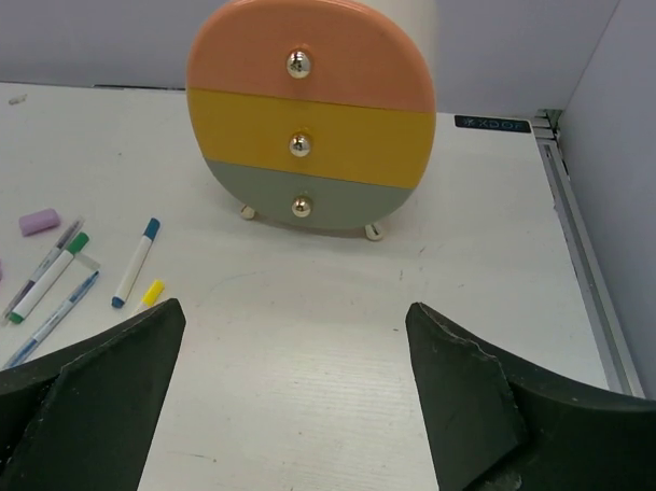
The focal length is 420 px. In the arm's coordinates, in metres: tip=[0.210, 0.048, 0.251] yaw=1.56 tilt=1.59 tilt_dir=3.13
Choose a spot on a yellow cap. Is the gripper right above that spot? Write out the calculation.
Yellow cap: at (156, 288)
Where the gripper would land: (314, 480)
Error right in the picture ≈ -0.167 m
Error up in the picture ≈ 0.186 m
Picture right, in the arm's axes = (cos(yaw), sin(yaw)) = (cos(1.56), sin(1.56)) = (0.011, 1.000)
Picture up, in the arm's axes = (-sin(yaw), cos(yaw)) = (-1.000, 0.011)
Move = error right × picture right + error up × picture up = -0.167 × (0.011, 1.000) + 0.186 × (-1.000, 0.011) = (-0.188, -0.165) m
New position = tip + move = (0.210, 0.048) + (-0.188, -0.165) = (0.022, -0.117) m
Length of the move = √((-0.188)² + (-0.165)²) = 0.250 m
Lined up (within 0.02 m)? 0.250 ≥ 0.02, so no
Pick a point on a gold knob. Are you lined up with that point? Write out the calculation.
Gold knob: at (297, 61)
Where the gripper would land: (314, 480)
Error right in the picture ≈ -0.006 m
Error up in the picture ≈ 0.248 m
Picture right, in the arm's axes = (cos(yaw), sin(yaw)) = (cos(1.56), sin(1.56)) = (0.011, 1.000)
Picture up, in the arm's axes = (-sin(yaw), cos(yaw)) = (-1.000, 0.011)
Move = error right × picture right + error up × picture up = -0.006 × (0.011, 1.000) + 0.248 × (-1.000, 0.011) = (-0.248, -0.003) m
New position = tip + move = (0.210, 0.048) + (-0.248, -0.003) = (-0.038, 0.045) m
Length of the move = √((-0.248)² + (-0.003)²) = 0.248 m
Lined up (within 0.02 m)? 0.248 ≥ 0.02, so no
